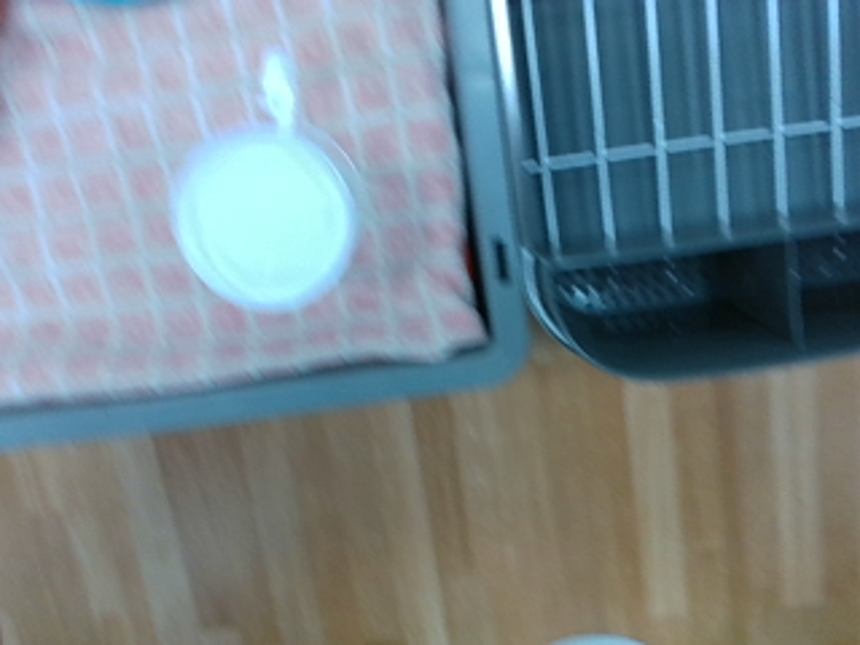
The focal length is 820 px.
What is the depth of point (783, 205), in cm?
44.4
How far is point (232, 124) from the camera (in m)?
0.375
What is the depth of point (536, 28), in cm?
42.9
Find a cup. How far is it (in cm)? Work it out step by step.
Pixel: (264, 216)
Edge pixels: (176, 236), (330, 159)
Apparent size = sqrt((330 - 176)^2 + (236 - 159)^2) = 172 px
True size ≈ 6.5 cm
Depth = focal length * true size / apparent size = 820 * 6.5 / 172 = 31.0 cm
